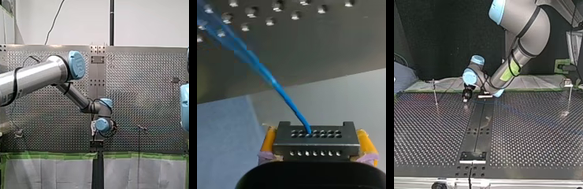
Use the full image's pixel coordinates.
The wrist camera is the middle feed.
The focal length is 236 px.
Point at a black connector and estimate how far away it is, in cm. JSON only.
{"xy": [315, 149], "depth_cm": 12.3}
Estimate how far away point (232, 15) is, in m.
0.18
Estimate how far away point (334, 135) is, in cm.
13.0
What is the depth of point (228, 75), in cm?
21.9
